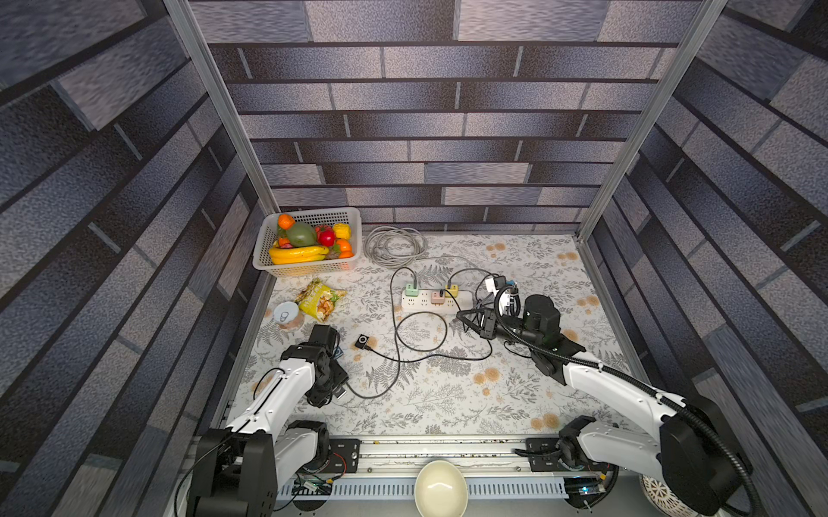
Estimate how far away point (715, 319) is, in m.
0.712
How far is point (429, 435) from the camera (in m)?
0.793
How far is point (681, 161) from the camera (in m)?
0.804
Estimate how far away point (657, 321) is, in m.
0.886
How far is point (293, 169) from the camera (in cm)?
105.3
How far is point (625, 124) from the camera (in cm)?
94.1
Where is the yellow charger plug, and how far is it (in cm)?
(454, 289), 98.3 cm
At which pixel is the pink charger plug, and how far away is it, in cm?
(437, 300), 98.7 cm
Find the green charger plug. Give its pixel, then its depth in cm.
(410, 291), 98.9 cm
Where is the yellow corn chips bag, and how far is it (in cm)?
(315, 298), 99.3 cm
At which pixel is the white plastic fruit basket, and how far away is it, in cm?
(351, 216), 118.0 cm
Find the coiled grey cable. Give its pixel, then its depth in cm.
(392, 247), 119.4 cm
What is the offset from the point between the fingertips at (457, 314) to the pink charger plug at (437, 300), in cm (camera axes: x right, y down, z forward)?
-3.6, -0.8, 21.5
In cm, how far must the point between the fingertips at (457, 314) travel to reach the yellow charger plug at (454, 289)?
21.6
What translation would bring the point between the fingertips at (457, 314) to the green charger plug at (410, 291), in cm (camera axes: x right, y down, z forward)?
-12.0, -3.5, 21.8
